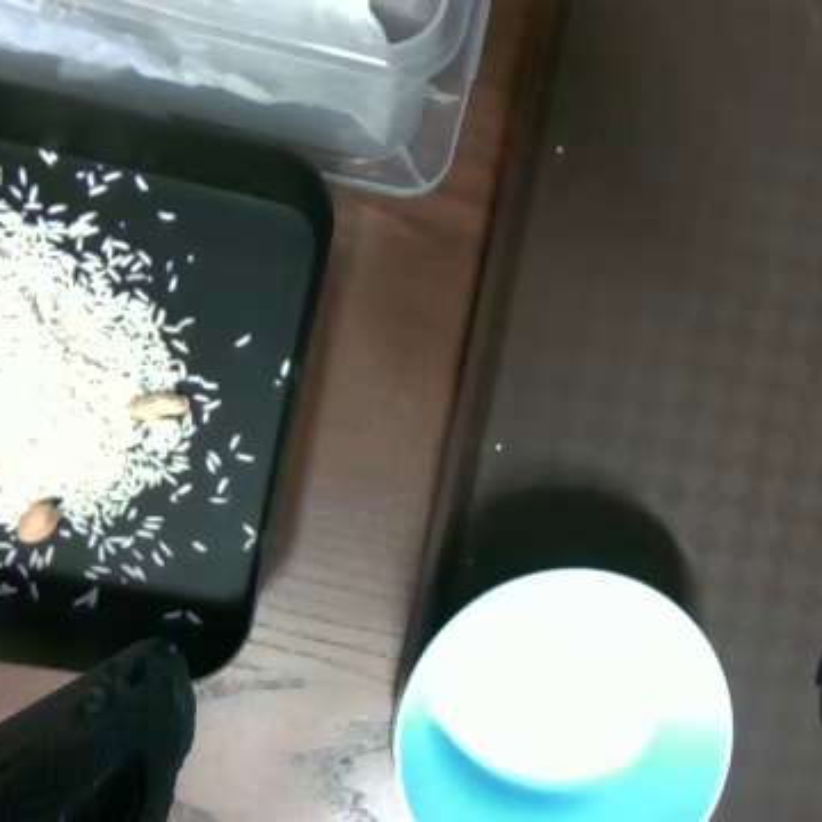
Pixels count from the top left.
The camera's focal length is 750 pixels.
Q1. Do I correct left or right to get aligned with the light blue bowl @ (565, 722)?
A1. right

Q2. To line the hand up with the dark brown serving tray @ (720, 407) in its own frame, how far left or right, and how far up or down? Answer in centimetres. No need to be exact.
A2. 9 right, then 7 down

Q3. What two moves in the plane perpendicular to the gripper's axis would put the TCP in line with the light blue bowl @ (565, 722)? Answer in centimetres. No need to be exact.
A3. 3 right, then 17 down

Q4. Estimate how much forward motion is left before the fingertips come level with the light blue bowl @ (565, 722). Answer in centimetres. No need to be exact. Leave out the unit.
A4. 14

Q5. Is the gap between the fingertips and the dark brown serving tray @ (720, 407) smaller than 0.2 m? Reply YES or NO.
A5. NO

